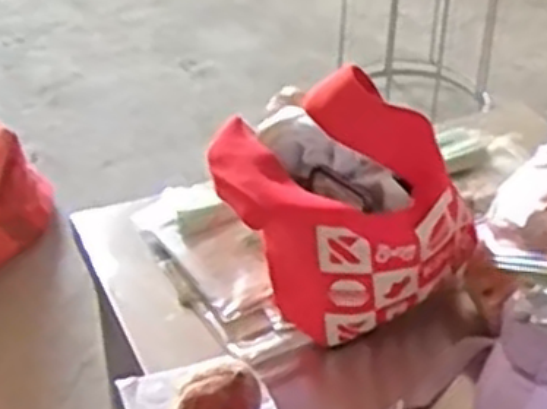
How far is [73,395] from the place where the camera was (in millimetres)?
1696

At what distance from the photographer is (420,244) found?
954 millimetres

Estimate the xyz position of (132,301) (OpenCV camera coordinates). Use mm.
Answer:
(-165, 114, 1162)

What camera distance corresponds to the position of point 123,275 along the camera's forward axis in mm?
1207

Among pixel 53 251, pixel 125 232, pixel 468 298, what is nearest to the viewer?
pixel 468 298

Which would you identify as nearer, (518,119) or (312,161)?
(312,161)

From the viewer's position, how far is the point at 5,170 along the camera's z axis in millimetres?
2017

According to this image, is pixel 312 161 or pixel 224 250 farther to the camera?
pixel 224 250

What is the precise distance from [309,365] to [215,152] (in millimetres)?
240

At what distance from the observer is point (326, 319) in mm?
1003

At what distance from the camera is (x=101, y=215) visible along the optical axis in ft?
4.165

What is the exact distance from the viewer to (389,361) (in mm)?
1059

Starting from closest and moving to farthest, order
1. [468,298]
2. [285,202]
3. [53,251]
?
[285,202] < [468,298] < [53,251]

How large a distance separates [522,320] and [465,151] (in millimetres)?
473

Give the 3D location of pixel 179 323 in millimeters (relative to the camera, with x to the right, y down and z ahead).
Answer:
(-103, 130, 1084)

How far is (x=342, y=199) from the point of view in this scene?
3.211 ft

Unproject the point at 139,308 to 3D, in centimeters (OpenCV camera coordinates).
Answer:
(-15.6, 12.2, 115.4)

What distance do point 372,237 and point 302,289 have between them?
11.3 centimetres

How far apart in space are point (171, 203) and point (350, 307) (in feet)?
1.056

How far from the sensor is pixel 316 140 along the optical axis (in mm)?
1000

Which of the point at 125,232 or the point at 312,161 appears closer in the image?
the point at 312,161

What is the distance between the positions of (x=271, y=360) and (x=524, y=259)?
27.5 centimetres

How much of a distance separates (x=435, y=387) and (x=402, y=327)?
0.111m
